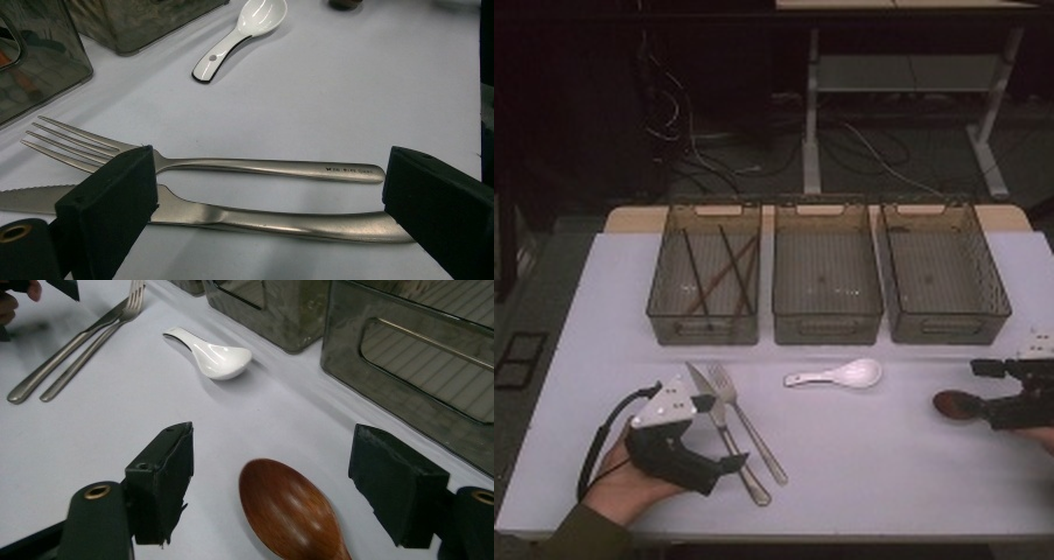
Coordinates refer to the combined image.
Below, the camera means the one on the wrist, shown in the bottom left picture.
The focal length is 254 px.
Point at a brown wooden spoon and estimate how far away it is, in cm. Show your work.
Location: (288, 510)
Edge pixels: (251, 527), (327, 500)
Size in the image = √((327 − 251)² + (527 − 500)²) = 81 px
Physical size ≈ 4.4 cm
Depth = focal length × physical size / size in the image = 254 × 4.4 / 81 = 13.8 cm
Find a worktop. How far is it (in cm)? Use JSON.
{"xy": [87, 443], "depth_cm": 20.3}
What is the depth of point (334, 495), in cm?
15.0
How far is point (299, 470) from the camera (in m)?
0.162
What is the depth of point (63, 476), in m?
0.187
